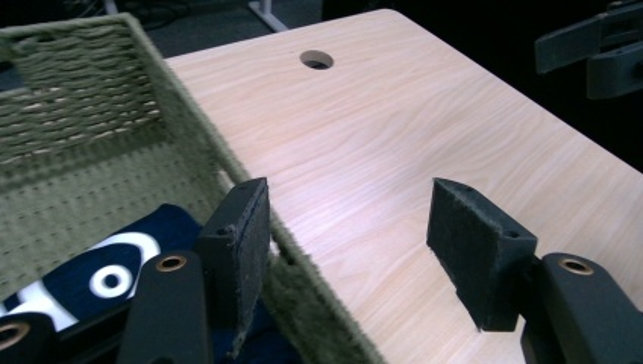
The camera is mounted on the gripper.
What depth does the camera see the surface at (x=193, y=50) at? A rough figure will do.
around 1.61m
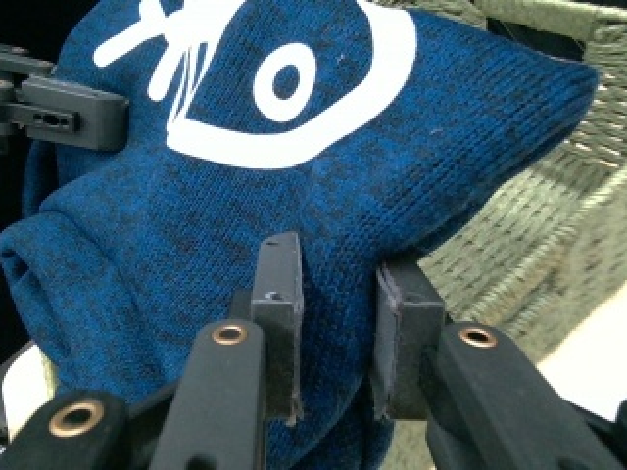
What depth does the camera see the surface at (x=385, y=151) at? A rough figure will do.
around 0.09m
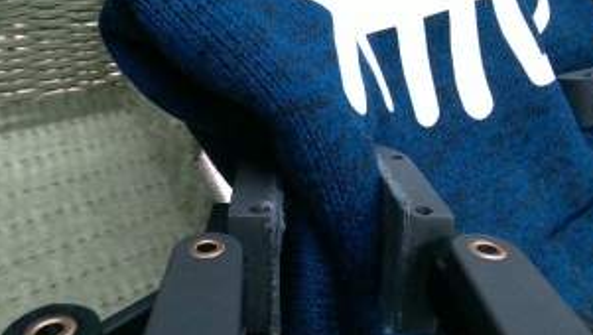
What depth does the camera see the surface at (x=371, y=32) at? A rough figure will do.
around 0.10m
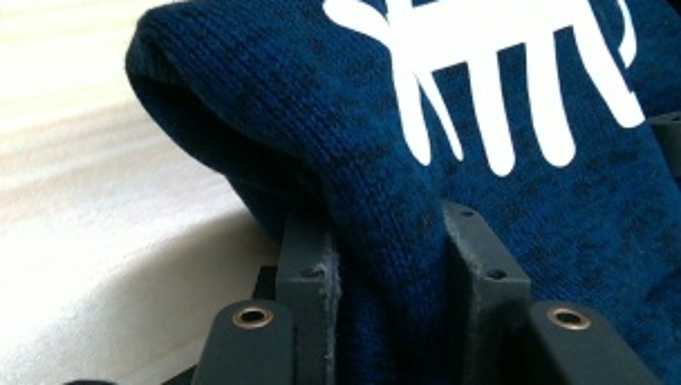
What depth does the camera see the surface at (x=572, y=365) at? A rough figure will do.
around 0.06m
